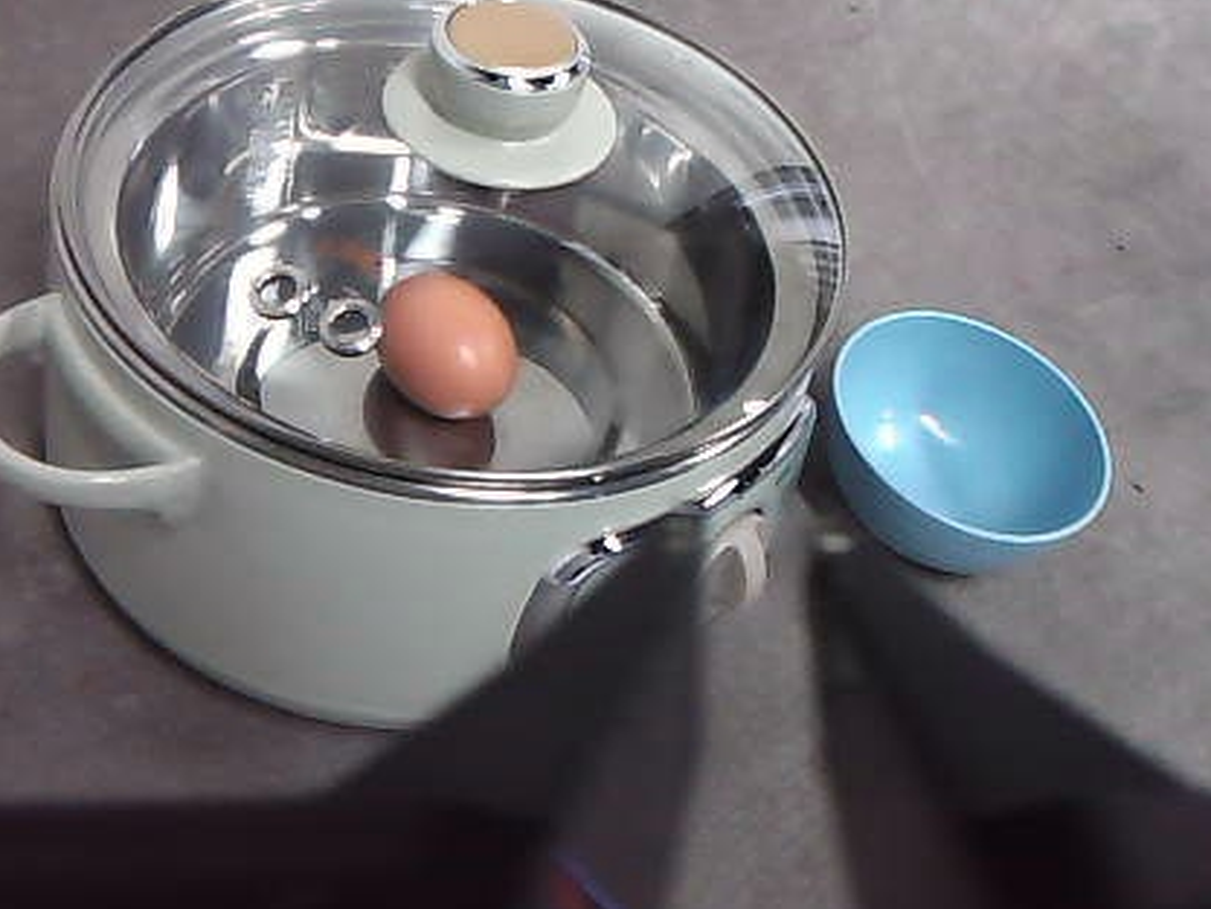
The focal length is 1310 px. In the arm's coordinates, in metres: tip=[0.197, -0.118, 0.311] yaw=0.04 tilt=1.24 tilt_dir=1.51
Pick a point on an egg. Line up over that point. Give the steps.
Egg: at (448, 344)
Spot straight below the gripper: below the image
Error right in the image: about -0.048 m
Error up in the image: about 0.239 m
Image right, in the arm's axes = (cos(yaw), sin(yaw)) = (cos(0.04), sin(0.04)) = (0.999, 0.040)
Image up, in the arm's axes = (-sin(yaw), cos(yaw)) = (-0.040, 0.999)
Move = error right * image right + error up * image up = -0.048 * (0.999, 0.040) + 0.239 * (-0.040, 0.999) = (-0.058, 0.237) m
Goal = tip + move = (0.197, -0.118) + (-0.058, 0.237) = (0.139, 0.119) m
Length of the move = sqrt((-0.058)^2 + 0.237^2) = 0.244 m
Already lined up (within 0.02 m)? 0.244 >= 0.02, so no
